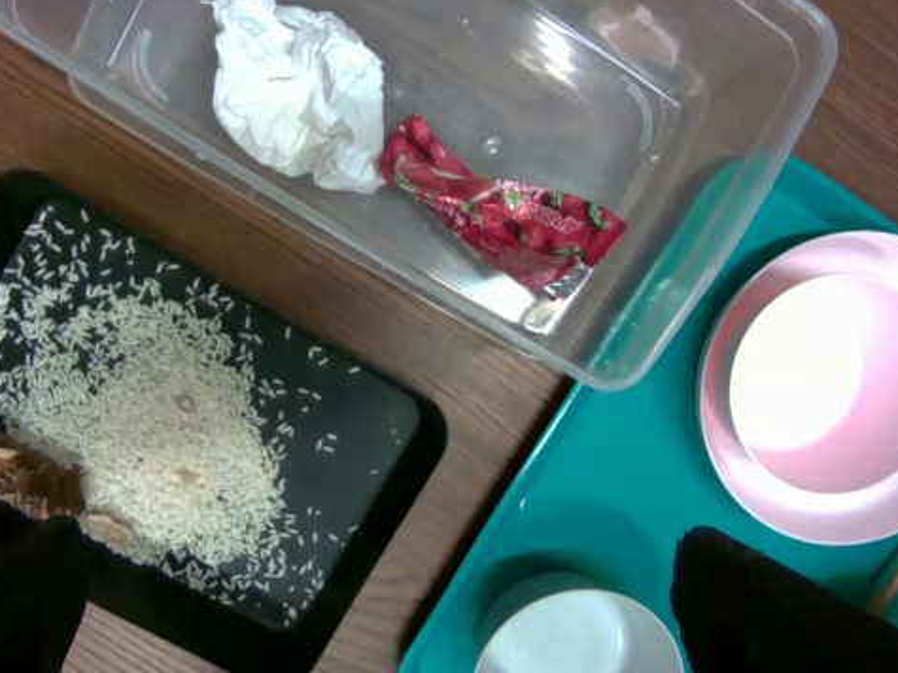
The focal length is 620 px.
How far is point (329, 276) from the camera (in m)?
0.35
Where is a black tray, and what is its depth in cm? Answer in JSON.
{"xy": [363, 484], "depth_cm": 36.5}
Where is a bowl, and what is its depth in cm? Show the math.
Location: (564, 626)
Opposite edges: (483, 622), (662, 622)
Apparent span = 662 − 483 = 179 px
Real span ≈ 10.0 cm
Distance = focal length × real span ÷ apparent span = 620 × 10.0 ÷ 179 = 34.6 cm
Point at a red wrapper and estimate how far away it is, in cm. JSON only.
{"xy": [535, 229], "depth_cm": 30.6}
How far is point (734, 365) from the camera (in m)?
0.34
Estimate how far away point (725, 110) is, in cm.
33.0
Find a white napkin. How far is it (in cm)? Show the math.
Location: (299, 69)
Opposite edges: (214, 94), (380, 91)
Apparent span = √((380 − 214)² + (94 − 91)²) = 166 px
Real span ≈ 8.4 cm
Distance = focal length × real span ÷ apparent span = 620 × 8.4 ÷ 166 = 31.4 cm
